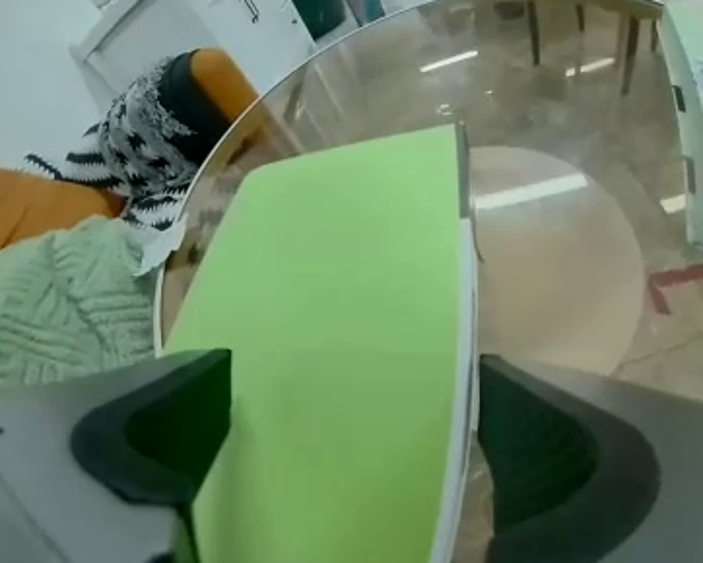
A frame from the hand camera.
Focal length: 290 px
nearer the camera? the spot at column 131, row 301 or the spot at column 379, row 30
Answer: the spot at column 131, row 301
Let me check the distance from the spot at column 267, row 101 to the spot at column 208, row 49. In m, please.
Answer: 0.164 m
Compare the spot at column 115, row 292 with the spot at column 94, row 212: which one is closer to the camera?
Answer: the spot at column 115, row 292
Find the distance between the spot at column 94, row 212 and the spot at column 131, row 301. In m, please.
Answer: 0.440 m
